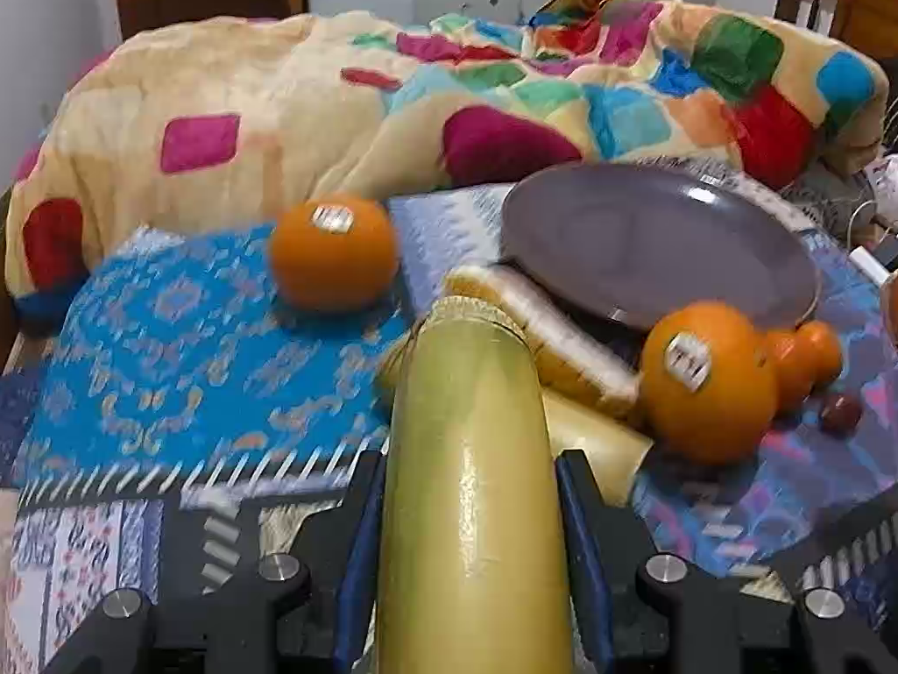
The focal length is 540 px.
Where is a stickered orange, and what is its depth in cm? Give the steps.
Pixel: (334, 265)
Opposite edges: (270, 263), (397, 246)
Apparent size = √((397 − 270)² + (263 − 246)²) = 128 px
Physical size ≈ 6.2 cm
Depth = focal length × physical size / apparent size = 540 × 6.2 / 128 = 26.2 cm
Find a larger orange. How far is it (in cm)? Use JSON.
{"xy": [706, 383], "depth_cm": 17.2}
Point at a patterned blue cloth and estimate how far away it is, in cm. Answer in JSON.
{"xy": [185, 361], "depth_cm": 23.9}
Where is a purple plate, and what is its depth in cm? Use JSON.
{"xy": [649, 238], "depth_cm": 31.9}
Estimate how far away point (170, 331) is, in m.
0.256
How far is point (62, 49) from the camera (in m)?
1.490
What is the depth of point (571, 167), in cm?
36.1
